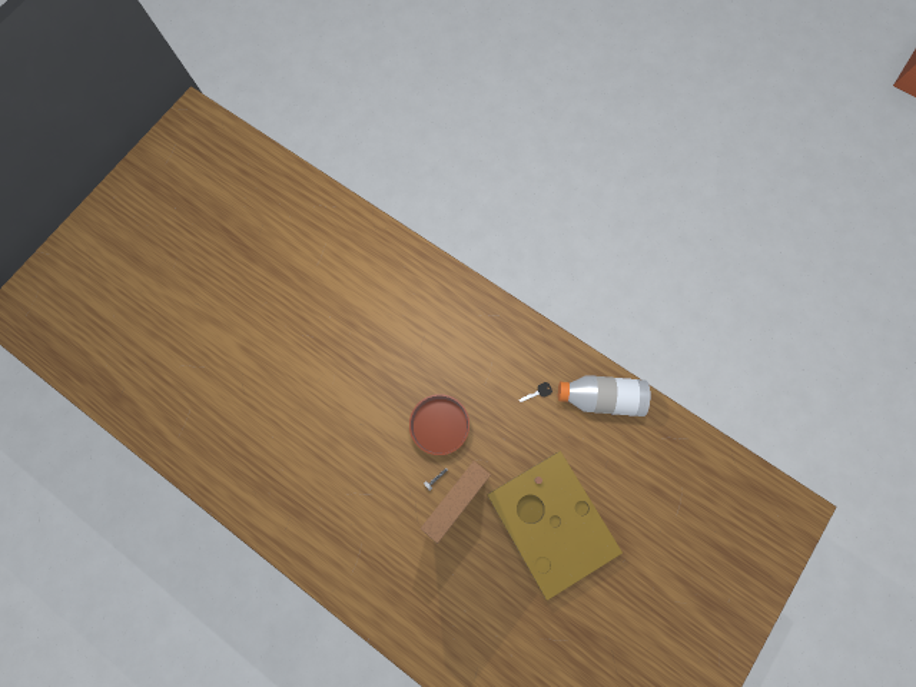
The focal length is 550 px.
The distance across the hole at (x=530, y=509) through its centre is 4.1 cm.
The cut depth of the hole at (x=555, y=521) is 0.8 cm.
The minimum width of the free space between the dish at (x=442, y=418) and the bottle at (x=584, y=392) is 13.9 cm.
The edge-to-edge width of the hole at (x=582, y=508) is 2.1 cm.
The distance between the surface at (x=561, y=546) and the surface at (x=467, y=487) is 22.8 cm.
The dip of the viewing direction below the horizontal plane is 76°.
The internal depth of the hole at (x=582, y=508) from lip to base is 0.9 cm.
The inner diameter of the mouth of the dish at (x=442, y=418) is 8.7 cm.
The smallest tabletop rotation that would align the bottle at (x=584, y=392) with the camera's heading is 80°.
